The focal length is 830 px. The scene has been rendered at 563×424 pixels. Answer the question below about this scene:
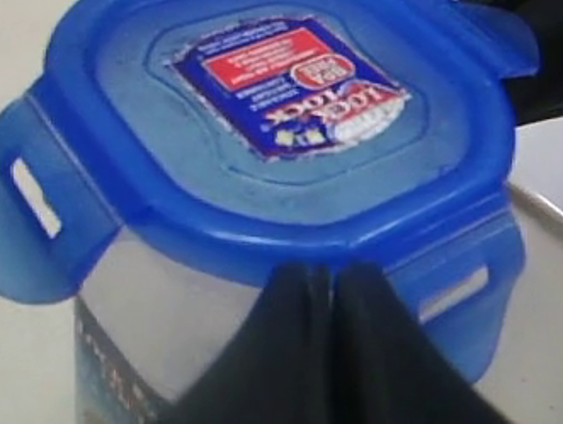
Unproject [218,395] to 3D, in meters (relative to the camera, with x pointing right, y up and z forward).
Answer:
(-0.006, -0.017, 0.082)

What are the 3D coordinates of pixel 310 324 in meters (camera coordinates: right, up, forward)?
(0.003, -0.013, 0.100)

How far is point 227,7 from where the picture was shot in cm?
16.7

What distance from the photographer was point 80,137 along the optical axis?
13.6cm

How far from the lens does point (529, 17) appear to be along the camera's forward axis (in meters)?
0.20

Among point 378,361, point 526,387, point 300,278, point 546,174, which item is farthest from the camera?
point 546,174

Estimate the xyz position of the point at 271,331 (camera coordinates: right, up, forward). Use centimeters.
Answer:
(-0.1, -1.4, 9.8)

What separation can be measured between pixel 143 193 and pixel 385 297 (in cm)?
4.3

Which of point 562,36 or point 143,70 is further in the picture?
point 562,36

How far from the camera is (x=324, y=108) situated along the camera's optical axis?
150mm

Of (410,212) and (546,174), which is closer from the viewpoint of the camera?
(410,212)

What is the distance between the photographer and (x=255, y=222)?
0.422 feet

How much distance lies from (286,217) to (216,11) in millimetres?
55

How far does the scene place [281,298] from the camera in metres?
0.11

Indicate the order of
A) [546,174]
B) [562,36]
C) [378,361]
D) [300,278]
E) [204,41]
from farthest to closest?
[546,174]
[562,36]
[204,41]
[300,278]
[378,361]

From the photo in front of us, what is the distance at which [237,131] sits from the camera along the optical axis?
0.14 meters

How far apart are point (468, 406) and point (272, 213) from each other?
0.06m

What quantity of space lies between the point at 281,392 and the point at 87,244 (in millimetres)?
57

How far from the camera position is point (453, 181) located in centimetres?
14.1

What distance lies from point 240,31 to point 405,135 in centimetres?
4.0

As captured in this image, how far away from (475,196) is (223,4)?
66mm

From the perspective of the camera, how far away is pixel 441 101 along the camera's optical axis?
6.19 inches

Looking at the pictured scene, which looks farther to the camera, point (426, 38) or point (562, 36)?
point (562, 36)
